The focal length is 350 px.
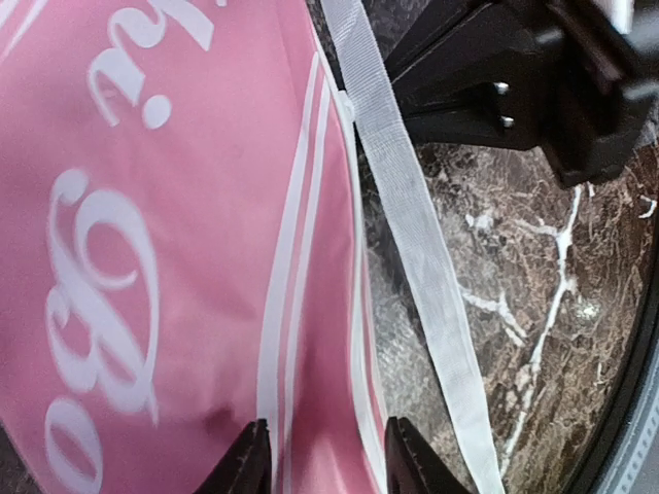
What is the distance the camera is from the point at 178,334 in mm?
113

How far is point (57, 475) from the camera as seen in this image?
87mm

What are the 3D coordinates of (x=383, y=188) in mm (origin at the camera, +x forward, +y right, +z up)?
(134, 24, 23)

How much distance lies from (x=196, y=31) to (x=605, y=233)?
10.77 inches

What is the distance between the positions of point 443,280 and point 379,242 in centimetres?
3.4

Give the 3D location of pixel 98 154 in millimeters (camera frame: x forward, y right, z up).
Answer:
(110, -82, 34)

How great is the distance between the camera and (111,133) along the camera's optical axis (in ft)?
0.363

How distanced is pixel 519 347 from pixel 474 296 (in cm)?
4.2

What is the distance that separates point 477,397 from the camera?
14.7 centimetres

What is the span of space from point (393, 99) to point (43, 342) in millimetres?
154

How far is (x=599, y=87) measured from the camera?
2.77 inches

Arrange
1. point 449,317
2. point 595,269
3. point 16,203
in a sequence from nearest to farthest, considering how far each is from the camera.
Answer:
point 16,203
point 449,317
point 595,269

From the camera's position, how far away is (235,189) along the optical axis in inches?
4.74

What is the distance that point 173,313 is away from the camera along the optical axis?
11.3 centimetres

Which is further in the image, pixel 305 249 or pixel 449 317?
pixel 449 317

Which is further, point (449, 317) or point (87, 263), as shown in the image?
point (449, 317)

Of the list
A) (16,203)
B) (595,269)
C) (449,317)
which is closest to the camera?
(16,203)

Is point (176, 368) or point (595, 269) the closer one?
point (176, 368)

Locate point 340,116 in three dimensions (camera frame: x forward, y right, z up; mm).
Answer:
(126, 7, 49)

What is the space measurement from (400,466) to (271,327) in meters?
0.064

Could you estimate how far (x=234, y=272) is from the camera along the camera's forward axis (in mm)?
119

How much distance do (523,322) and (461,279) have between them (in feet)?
0.157

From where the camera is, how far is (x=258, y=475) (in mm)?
75
